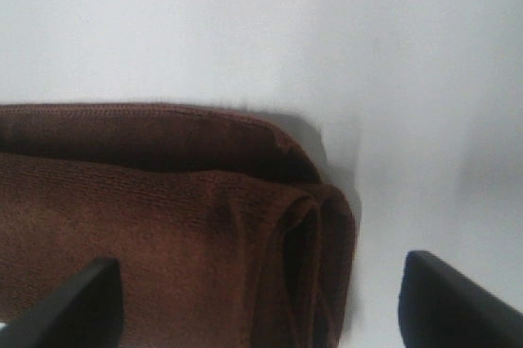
(1) how far till the fingertips are even with the towel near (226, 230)
Solution: 0.032 m
(2) Sideways adjustment for the towel?
Solution: 0.009 m to the left
